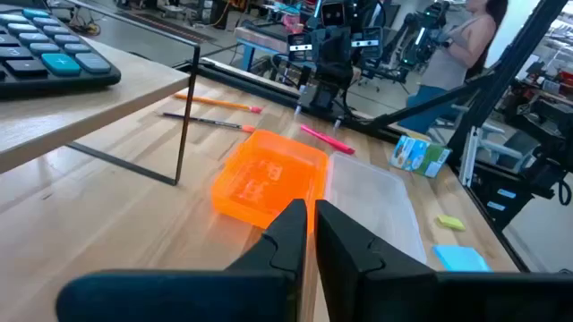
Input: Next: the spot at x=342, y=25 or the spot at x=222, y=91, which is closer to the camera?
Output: spot at x=342, y=25
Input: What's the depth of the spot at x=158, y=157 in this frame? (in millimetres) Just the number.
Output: 419
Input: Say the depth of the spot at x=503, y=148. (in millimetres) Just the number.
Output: 2003
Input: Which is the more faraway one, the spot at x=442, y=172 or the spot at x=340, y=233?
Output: spot at x=442, y=172
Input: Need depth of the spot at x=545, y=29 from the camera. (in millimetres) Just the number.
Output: 584
